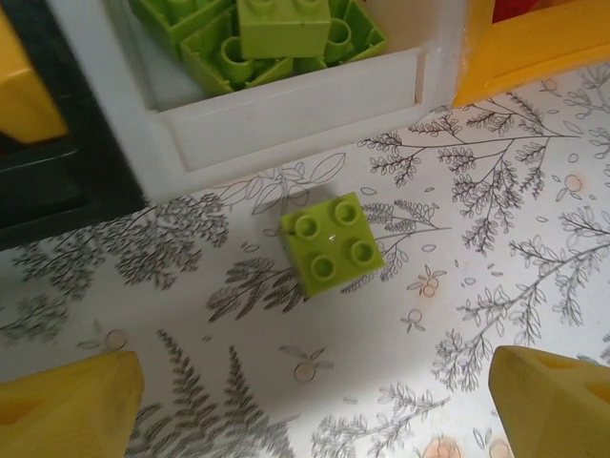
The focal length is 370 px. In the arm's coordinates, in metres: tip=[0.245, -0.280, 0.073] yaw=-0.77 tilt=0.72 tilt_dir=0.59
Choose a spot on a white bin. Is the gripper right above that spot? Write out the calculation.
White bin: pixel (287, 125)
Spot straight below the gripper: (289, 350)
Gap right in the picture ~ -0.005 m
Gap up in the picture ~ 0.077 m
Picture right, in the arm's axes = (cos(yaw), sin(yaw)) = (cos(-0.77), sin(-0.77)) = (0.718, -0.696)
Picture up, in the arm's axes = (-sin(yaw), cos(yaw)) = (0.696, 0.718)
Move = gap right * picture right + gap up * picture up = -0.005 * (0.718, -0.696) + 0.077 * (0.696, 0.718) = (0.050, 0.059) m
New position = tip + move = (0.245, -0.280) + (0.050, 0.059) = (0.295, -0.221) m
Length of the move = sqrt(0.050**2 + 0.059**2) = 0.077 m
Lined up (within 0.02 m)? 0.077 >= 0.02, so no
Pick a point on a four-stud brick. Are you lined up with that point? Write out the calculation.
Four-stud brick: pixel (333, 246)
Spot straight below the gripper: (289, 350)
Gap right in the picture ~ 0.014 m
Gap up in the picture ~ 0.039 m
Picture right, in the arm's axes = (cos(yaw), sin(yaw)) = (cos(-0.77), sin(-0.77)) = (0.718, -0.696)
Picture up, in the arm's axes = (-sin(yaw), cos(yaw)) = (0.696, 0.718)
Move = gap right * picture right + gap up * picture up = 0.014 * (0.718, -0.696) + 0.039 * (0.696, 0.718) = (0.037, 0.018) m
New position = tip + move = (0.245, -0.280) + (0.037, 0.018) = (0.282, -0.262) m
Length of the move = sqrt(0.037**2 + 0.018**2) = 0.041 m
Lined up (within 0.02 m)? 0.041 >= 0.02, so no
